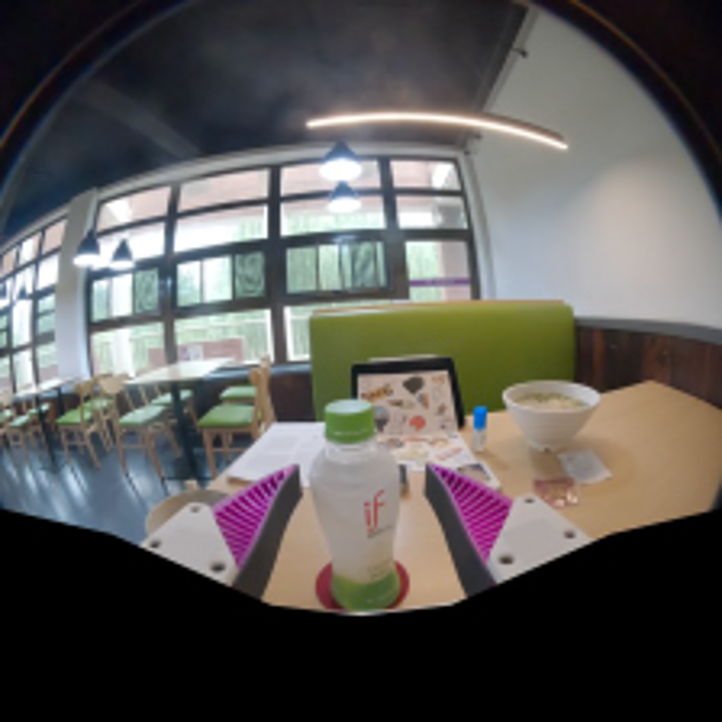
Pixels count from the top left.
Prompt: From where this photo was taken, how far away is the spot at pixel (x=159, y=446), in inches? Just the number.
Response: 83.5

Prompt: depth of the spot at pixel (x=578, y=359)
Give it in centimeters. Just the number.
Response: 108.9

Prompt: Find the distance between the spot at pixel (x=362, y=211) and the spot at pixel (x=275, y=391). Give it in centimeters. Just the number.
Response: 210.2

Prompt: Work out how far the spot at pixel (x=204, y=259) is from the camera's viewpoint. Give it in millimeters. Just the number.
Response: 2703

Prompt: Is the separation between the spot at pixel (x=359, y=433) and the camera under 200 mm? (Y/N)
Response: Y

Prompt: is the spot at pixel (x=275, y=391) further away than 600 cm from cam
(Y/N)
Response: N

